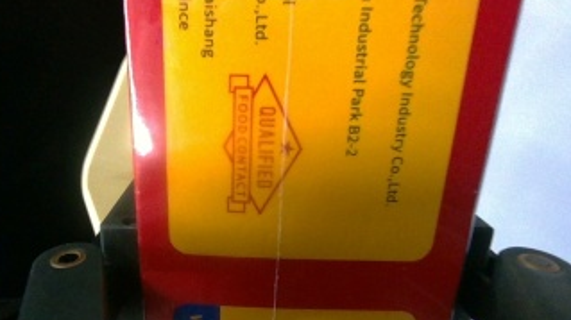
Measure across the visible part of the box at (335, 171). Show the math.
Real size ≈ 5.7 cm
Endpoints: (135, 171), (482, 171)
Apparent size = 482 - 135 = 347 px
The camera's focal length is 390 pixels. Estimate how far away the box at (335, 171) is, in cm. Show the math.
Distance = focal length * real size / apparent size = 390 * 5.7 / 347 = 6.4 cm
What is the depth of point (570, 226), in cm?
21.9
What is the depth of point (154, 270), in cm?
7.0
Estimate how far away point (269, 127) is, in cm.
6.1
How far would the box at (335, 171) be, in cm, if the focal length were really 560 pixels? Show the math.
Distance = focal length * real size / apparent size = 560 * 5.7 / 347 = 9.2 cm
